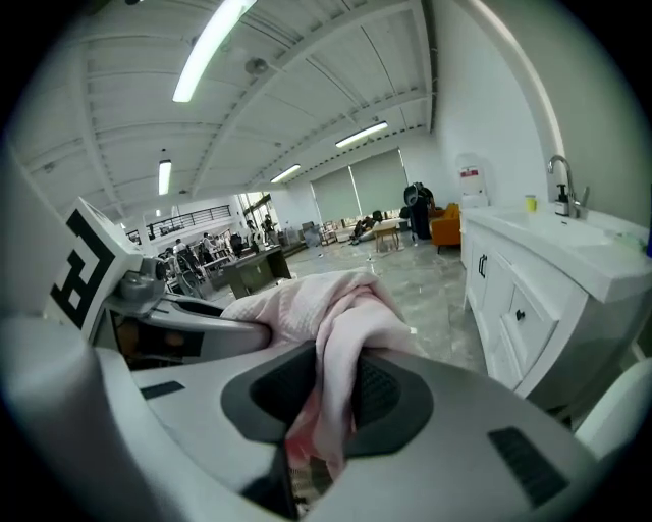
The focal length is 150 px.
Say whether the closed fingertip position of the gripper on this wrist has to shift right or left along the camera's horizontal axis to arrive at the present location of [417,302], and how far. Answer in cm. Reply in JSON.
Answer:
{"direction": "right", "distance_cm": 82.2}

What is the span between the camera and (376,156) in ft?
12.95

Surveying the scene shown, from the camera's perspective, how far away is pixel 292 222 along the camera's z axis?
5.88 meters

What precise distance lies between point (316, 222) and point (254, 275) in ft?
12.87

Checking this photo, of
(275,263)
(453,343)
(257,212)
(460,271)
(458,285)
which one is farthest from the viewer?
(257,212)

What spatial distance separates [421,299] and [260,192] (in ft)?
17.98

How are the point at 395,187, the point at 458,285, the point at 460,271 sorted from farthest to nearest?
the point at 395,187 > the point at 460,271 > the point at 458,285

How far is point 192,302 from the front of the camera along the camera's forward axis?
11.5 cm

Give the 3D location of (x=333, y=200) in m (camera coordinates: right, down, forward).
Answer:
(0.144, -2.325, 5.130)

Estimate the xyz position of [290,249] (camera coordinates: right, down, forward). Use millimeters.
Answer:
(-1403, -645, 5494)

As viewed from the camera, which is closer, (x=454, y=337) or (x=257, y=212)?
(x=454, y=337)

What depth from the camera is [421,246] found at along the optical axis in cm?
269.9

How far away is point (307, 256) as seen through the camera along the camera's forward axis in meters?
4.64

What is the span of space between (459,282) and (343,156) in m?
4.81

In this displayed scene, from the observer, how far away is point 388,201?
443.0 cm

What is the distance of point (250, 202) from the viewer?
4934mm

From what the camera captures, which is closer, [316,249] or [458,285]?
[458,285]

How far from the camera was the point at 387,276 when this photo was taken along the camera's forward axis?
1966 mm

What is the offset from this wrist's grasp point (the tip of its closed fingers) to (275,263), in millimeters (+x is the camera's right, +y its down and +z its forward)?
(-829, -108, 2216)

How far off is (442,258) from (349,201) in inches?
147.60

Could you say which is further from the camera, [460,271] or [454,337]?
[460,271]

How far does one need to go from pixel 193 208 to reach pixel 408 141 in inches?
286.08

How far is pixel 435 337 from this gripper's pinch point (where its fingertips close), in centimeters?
116.0

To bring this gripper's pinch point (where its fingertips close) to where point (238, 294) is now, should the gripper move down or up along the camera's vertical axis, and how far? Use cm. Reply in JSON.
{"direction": "down", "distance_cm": 32.6}

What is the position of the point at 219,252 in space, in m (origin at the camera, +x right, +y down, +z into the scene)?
(-3.854, -0.519, 4.750)

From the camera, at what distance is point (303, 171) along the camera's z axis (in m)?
5.00

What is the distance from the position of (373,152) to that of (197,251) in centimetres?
668.4
